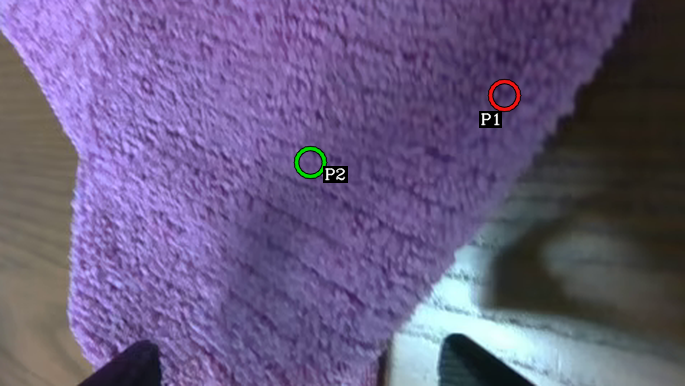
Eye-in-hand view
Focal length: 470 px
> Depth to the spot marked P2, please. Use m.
0.099
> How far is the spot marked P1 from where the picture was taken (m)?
0.085
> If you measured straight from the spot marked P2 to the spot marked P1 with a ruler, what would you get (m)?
0.039
